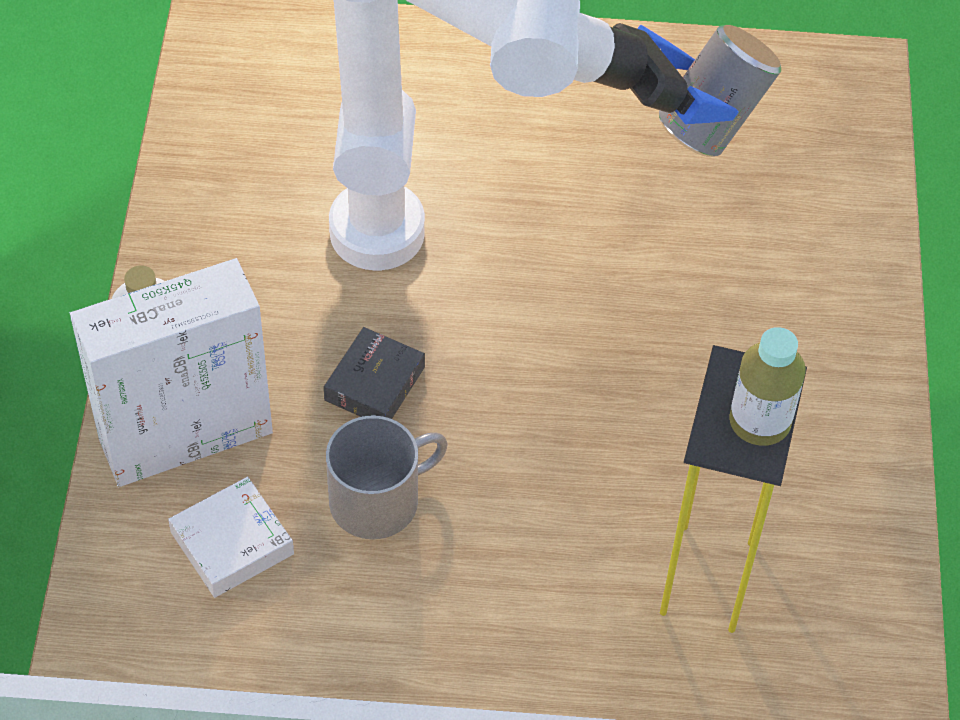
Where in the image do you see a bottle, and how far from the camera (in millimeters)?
(768, 388), 1697 millimeters

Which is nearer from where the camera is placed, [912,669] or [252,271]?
[912,669]

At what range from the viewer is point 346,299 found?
2.199 m

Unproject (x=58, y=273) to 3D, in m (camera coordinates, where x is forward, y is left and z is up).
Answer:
(3.000, 0.601, 0.123)

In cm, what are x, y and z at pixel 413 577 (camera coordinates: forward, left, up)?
(201.4, 6.4, -20.8)

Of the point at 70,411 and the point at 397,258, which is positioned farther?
the point at 70,411

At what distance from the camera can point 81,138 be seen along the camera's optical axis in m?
3.144

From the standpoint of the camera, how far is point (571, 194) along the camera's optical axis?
2.286m

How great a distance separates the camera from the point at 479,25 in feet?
6.112

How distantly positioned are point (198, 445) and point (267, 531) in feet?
0.400

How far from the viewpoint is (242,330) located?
6.375 ft

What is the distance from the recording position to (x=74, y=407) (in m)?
2.872

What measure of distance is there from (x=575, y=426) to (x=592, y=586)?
0.597 ft

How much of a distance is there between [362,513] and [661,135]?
0.608 m

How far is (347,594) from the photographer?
6.567 ft

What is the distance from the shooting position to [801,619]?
199.9 centimetres

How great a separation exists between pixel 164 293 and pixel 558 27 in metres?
0.434

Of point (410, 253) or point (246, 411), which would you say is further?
point (410, 253)
